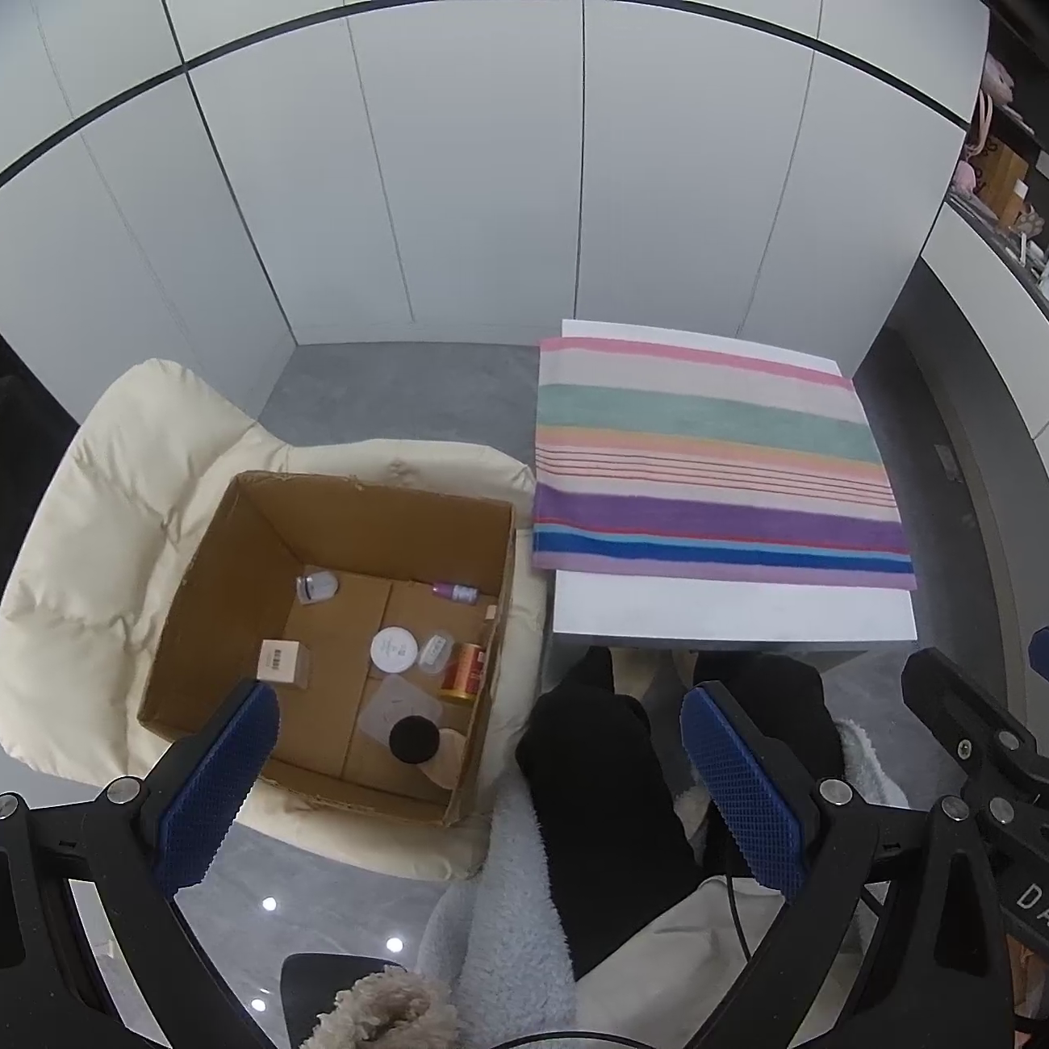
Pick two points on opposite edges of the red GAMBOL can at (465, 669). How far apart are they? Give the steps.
True span ~ 6.4 cm
Opposite edges: (457, 699), (473, 643)
Span in pixels = sqrt((473 - 457)**2 + (699 - 643)**2) = 58 px
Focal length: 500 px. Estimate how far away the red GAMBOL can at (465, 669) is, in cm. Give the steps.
Depth = focal length * true span / span in pixels = 500 * 6.4 / 58 = 55.2 cm
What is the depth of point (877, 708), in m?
0.85
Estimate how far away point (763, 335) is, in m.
1.14
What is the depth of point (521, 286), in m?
1.19
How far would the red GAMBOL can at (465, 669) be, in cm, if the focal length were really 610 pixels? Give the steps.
Depth = focal length * true span / span in pixels = 610 * 6.4 / 58 = 67.3 cm
